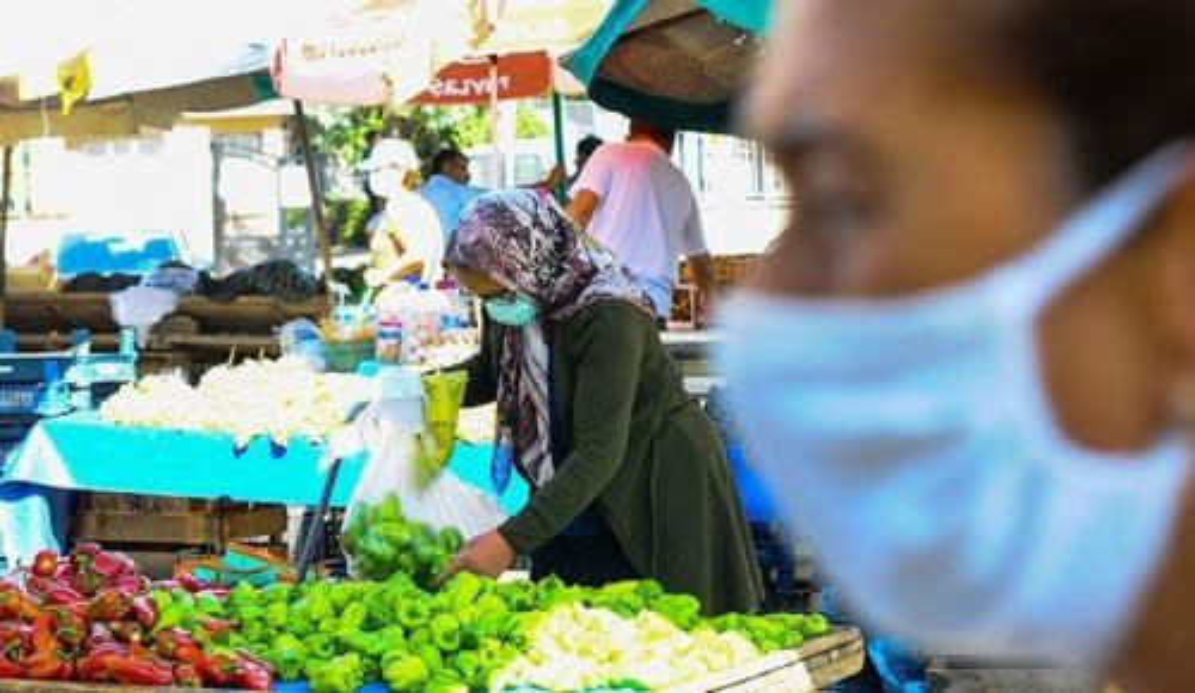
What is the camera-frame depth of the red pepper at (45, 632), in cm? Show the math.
Edge pixels: (39, 612), (51, 654)
True span parallel to the image plane ~ 10.0 cm
Apparent span = sqrt((51 - 39)**2 + (654 - 612)**2) = 44 px
Focal length ~ 2090 px
Distance = focal length * true span / apparent span = 2090 * 10.0 / 44 = 475.0 cm
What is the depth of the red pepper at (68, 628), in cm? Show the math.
Edge pixels: (61, 605), (78, 649)
True span parallel to the image plane ~ 11.0 cm
Apparent span = sqrt((78 - 61)**2 + (649 - 605)**2) = 47 px
Distance = focal length * true span / apparent span = 2090 * 11.0 / 47 = 489.1 cm
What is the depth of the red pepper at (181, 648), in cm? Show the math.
Edge pixels: (154, 634), (201, 656)
True span parallel to the image plane ~ 11.7 cm
Apparent span = sqrt((201 - 154)**2 + (656 - 634)**2) = 52 px
Distance = focal length * true span / apparent span = 2090 * 11.7 / 52 = 470.2 cm
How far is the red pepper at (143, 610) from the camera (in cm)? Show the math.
Edge pixels: (146, 595), (146, 628)
True span parallel to the image plane ~ 7.9 cm
Apparent span = 628 - 595 = 33 px
Distance = focal length * true span / apparent span = 2090 * 7.9 / 33 = 500.3 cm
